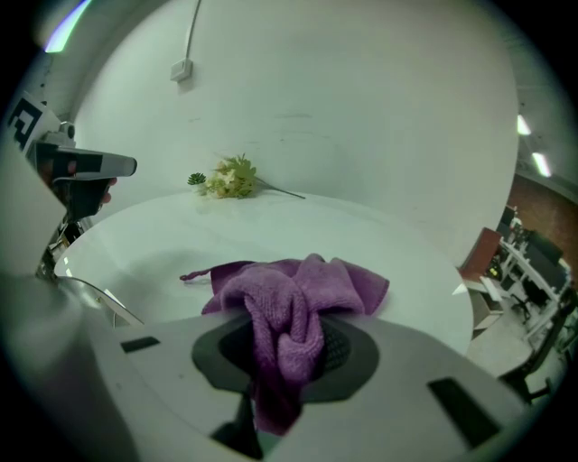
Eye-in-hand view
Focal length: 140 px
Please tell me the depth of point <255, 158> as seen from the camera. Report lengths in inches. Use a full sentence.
Relative to the camera, point <255, 158> sits at a depth of 18.1 in.
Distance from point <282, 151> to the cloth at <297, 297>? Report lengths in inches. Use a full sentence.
The Euclidean distance from the cloth at <297, 297> to point <282, 151> measures 19.4 in.
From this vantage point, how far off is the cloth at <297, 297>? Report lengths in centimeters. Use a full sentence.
The cloth at <297, 297> appears at a camera distance of 7.9 cm.
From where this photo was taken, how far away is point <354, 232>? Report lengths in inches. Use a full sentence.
Point <354, 232> sits 9.2 in from the camera.
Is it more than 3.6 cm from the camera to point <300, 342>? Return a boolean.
True
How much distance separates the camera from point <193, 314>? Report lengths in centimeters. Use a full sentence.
The distance from the camera to point <193, 314> is 10.4 cm.
